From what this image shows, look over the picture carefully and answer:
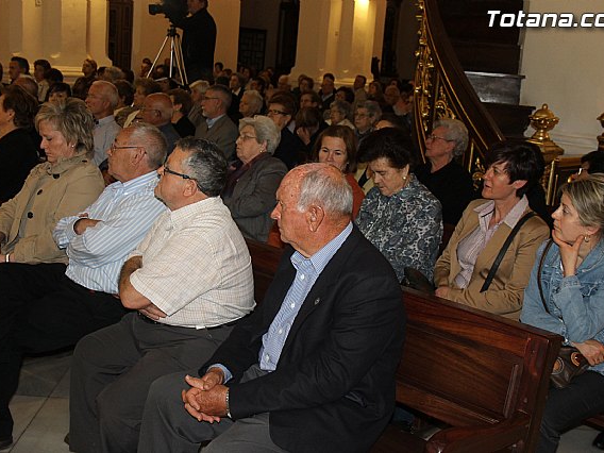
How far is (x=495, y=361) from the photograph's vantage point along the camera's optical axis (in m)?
2.84

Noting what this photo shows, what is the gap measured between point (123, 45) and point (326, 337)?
711 inches

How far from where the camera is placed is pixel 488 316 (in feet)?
9.38

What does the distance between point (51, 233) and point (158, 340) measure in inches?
43.9

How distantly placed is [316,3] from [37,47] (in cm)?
602

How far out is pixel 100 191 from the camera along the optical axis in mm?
4319

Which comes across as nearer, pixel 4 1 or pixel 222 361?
pixel 222 361

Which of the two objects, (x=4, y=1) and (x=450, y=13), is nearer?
(x=450, y=13)

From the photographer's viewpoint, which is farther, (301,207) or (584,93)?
(584,93)

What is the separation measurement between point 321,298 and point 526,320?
3.70 ft

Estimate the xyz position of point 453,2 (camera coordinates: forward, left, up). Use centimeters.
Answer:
(754, -136, 201)

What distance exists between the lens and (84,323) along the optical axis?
3766 millimetres

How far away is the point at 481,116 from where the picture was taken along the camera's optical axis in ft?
18.3

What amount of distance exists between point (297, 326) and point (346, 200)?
0.44 m

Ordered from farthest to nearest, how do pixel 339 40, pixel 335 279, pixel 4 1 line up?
pixel 339 40
pixel 4 1
pixel 335 279

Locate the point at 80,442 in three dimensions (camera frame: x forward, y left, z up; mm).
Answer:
(3533, 932, -910)

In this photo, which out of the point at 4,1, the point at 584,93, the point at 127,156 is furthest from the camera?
the point at 4,1

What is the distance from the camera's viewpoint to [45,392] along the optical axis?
14.0 ft

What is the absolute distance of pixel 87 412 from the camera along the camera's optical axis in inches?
138

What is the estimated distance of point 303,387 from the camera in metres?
2.58

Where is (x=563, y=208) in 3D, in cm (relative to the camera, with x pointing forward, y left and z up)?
(323, -101, 7)

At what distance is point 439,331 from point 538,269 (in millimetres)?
611

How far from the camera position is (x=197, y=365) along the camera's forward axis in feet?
10.5
